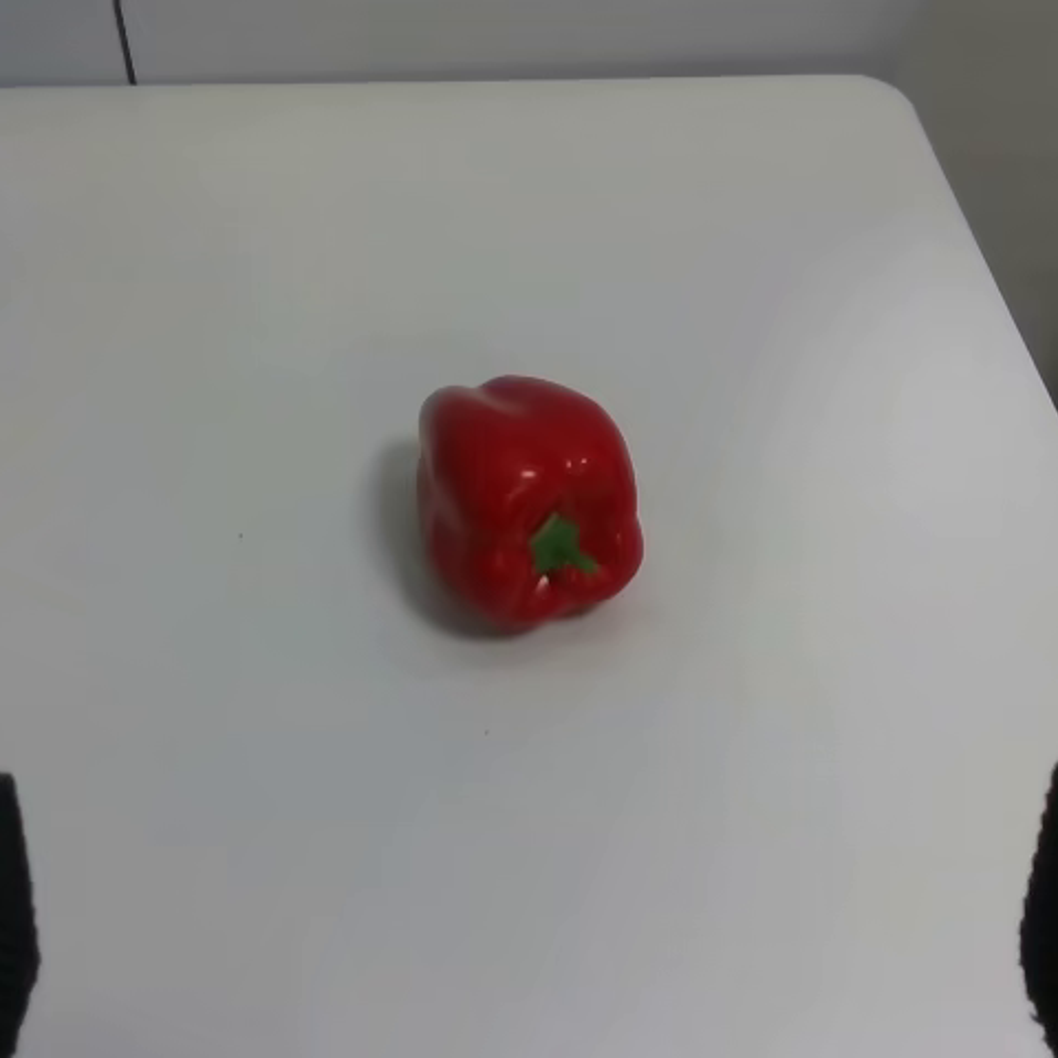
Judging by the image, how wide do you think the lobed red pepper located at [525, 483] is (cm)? 7.2 centimeters.
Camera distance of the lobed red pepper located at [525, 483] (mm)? 415 millimeters.
